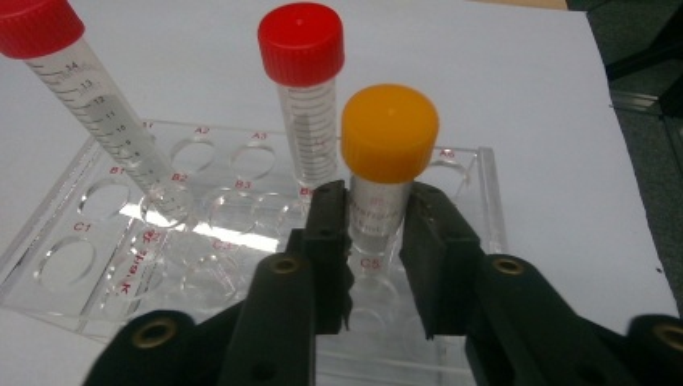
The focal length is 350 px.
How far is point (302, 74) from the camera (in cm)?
8.2
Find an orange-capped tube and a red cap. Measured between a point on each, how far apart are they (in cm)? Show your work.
Orange-capped tube: at (390, 116), depth ≈ 7.2 cm
Red cap: at (300, 28), depth ≈ 8.1 cm
Difference in the image plane ≈ 3.0 cm
Depth difference = 8.1 - 7.2 = 0.9 cm
Distance = sqrt(difference in the image plane^2 + depth difference^2) = sqrt(3.0^2 + 0.9^2) = 3.1 cm
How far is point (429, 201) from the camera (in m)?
0.09
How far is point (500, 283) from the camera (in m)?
0.07
